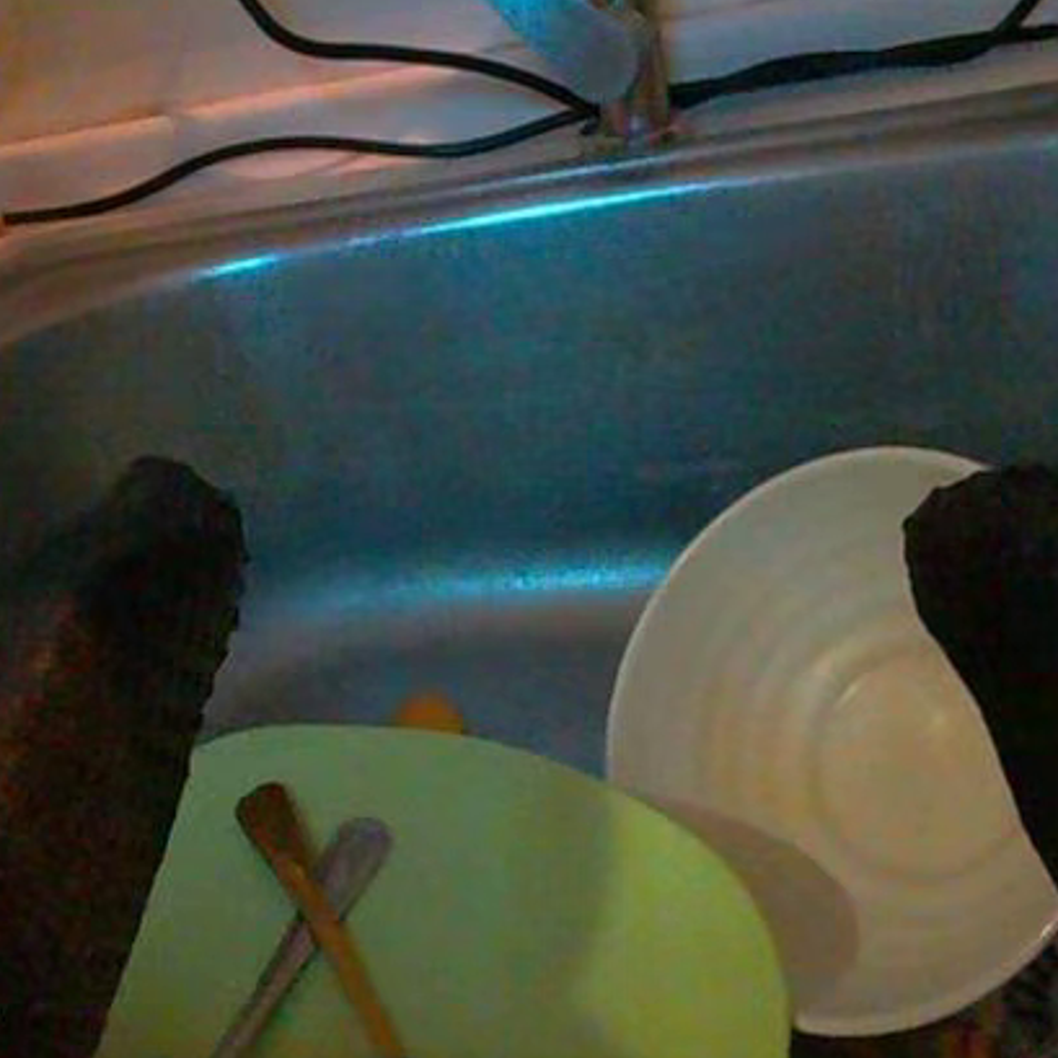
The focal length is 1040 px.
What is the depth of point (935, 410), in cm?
37.4
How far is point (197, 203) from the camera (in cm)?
45.5
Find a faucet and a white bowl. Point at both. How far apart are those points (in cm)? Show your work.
Faucet: at (598, 40), depth ≈ 34.9 cm
White bowl: at (790, 712), depth ≈ 32.2 cm
Gap in the image plane ≈ 22.8 cm
Depth gap = 34.9 − 32.2 = 2.7 cm
Straight-line distance = √(gap in the image plane² + depth gap²) = √(22.8² + 2.7²) = 23.0 cm
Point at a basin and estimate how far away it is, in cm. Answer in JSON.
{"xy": [472, 394], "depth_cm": 39.9}
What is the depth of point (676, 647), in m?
0.342
